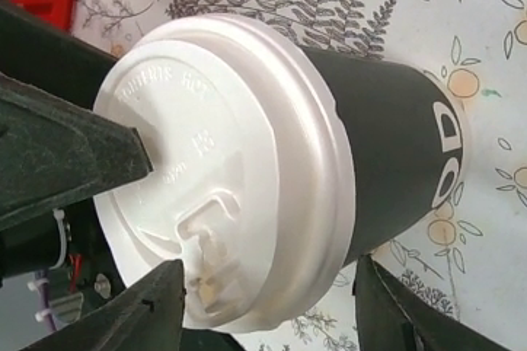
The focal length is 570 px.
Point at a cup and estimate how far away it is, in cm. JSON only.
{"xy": [297, 158], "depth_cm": 13.5}
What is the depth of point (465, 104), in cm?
22.1
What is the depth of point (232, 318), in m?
0.15
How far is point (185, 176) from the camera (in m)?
0.16
